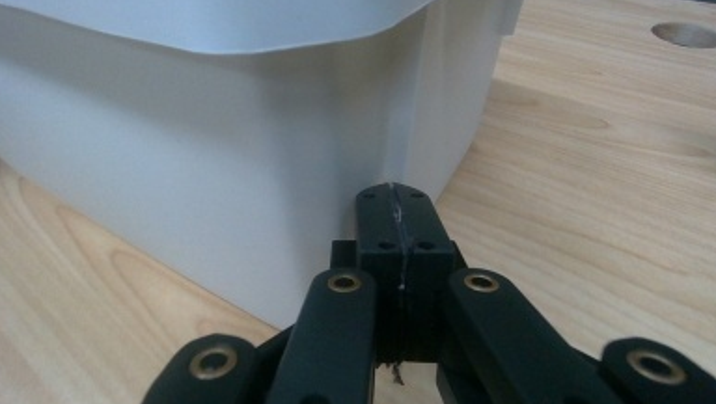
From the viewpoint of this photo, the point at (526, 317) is 64 mm away.
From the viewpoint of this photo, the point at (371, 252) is 76 mm away.
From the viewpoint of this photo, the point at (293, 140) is 77 mm away.
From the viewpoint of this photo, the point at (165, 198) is 118 mm away.
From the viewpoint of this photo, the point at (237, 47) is 62 mm away.
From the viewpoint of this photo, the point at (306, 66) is 68 mm away.
